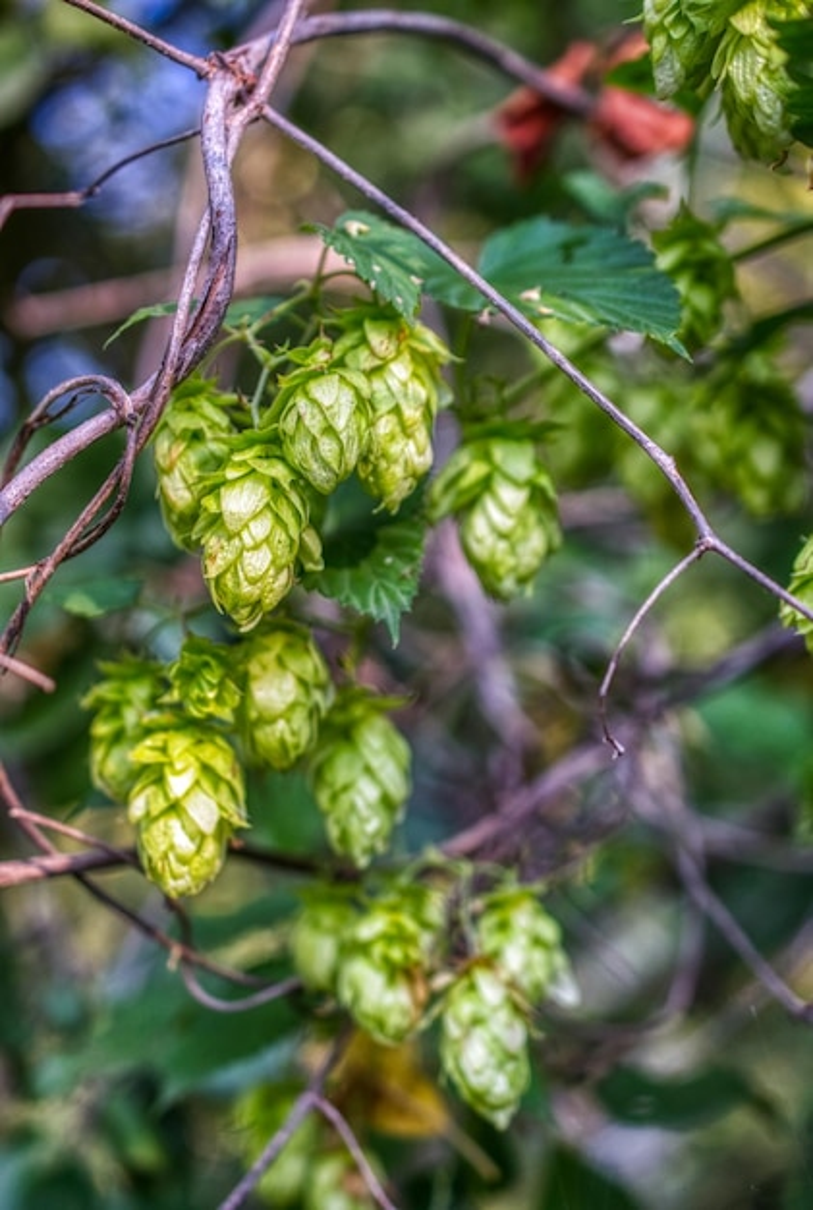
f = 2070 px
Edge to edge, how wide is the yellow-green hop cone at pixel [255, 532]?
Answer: 22 mm
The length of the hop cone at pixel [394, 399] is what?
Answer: 37 mm
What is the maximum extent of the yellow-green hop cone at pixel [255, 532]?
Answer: 36 mm
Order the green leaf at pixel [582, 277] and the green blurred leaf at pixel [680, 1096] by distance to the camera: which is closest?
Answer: the green leaf
